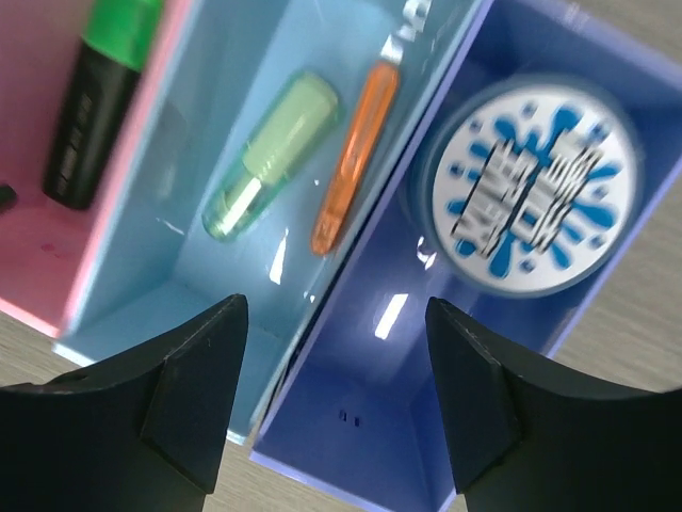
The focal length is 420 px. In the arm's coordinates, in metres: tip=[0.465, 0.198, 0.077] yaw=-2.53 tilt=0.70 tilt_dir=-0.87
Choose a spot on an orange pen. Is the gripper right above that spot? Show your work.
Orange pen: pixel (352, 160)
Spot straight below the gripper: (334, 305)
Offset right in the picture ≈ 0.004 m
Offset up in the picture ≈ 0.052 m
Picture right, in the arm's axes = (cos(yaw), sin(yaw)) = (cos(-2.53), sin(-2.53)) = (-0.819, -0.574)
Picture up, in the arm's axes = (-sin(yaw), cos(yaw)) = (0.574, -0.819)
Move = offset right × picture right + offset up × picture up = 0.004 × (-0.819, -0.574) + 0.052 × (0.574, -0.819) = (0.027, -0.045) m
Target = tip + move = (0.465, 0.198) + (0.027, -0.045) = (0.492, 0.153) m
Length of the move = √(0.027² + (-0.045)²) = 0.052 m
Lined up (within 0.02 m)? 0.052 ≥ 0.02, so no
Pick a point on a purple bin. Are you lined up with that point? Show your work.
Purple bin: pixel (373, 428)
Spot straight below the gripper: (334, 305)
Offset right in the picture ≈ 0.015 m
Offset up in the picture ≈ -0.064 m
Picture right, in the arm's axes = (cos(yaw), sin(yaw)) = (cos(-2.53), sin(-2.53)) = (-0.819, -0.574)
Picture up, in the arm's axes = (-sin(yaw), cos(yaw)) = (0.574, -0.819)
Move = offset right × picture right + offset up × picture up = 0.015 × (-0.819, -0.574) + (-0.064) × (0.574, -0.819) = (-0.049, 0.044) m
Target = tip + move = (0.465, 0.198) + (-0.049, 0.044) = (0.416, 0.242) m
Length of the move = √((-0.049)² + 0.044²) = 0.066 m
Lined up (within 0.02 m)? 0.066 ≥ 0.02, so no
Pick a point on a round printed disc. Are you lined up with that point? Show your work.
Round printed disc: pixel (533, 192)
Spot straight below the gripper: (334, 305)
Offset right in the picture ≈ 0.060 m
Offset up in the picture ≈ 0.041 m
Picture right, in the arm's axes = (cos(yaw), sin(yaw)) = (cos(-2.53), sin(-2.53)) = (-0.819, -0.574)
Picture up, in the arm's axes = (-sin(yaw), cos(yaw)) = (0.574, -0.819)
Move = offset right × picture right + offset up × picture up = 0.060 × (-0.819, -0.574) + 0.041 × (0.574, -0.819) = (-0.026, -0.068) m
Target = tip + move = (0.465, 0.198) + (-0.026, -0.068) = (0.439, 0.130) m
Length of the move = √((-0.026)² + (-0.068)²) = 0.073 m
Lined up (within 0.02 m)? 0.073 ≥ 0.02, so no
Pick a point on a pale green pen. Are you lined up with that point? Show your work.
Pale green pen: pixel (272, 155)
Spot straight below the gripper: (334, 305)
Offset right in the picture ≈ -0.031 m
Offset up in the picture ≈ 0.056 m
Picture right, in the arm's axes = (cos(yaw), sin(yaw)) = (cos(-2.53), sin(-2.53)) = (-0.819, -0.574)
Picture up, in the arm's axes = (-sin(yaw), cos(yaw)) = (0.574, -0.819)
Move = offset right × picture right + offset up × picture up = -0.031 × (-0.819, -0.574) + 0.056 × (0.574, -0.819) = (0.058, -0.028) m
Target = tip + move = (0.465, 0.198) + (0.058, -0.028) = (0.523, 0.170) m
Length of the move = √(0.058² + (-0.028)²) = 0.064 m
Lined up (within 0.02 m)? 0.064 ≥ 0.02, so no
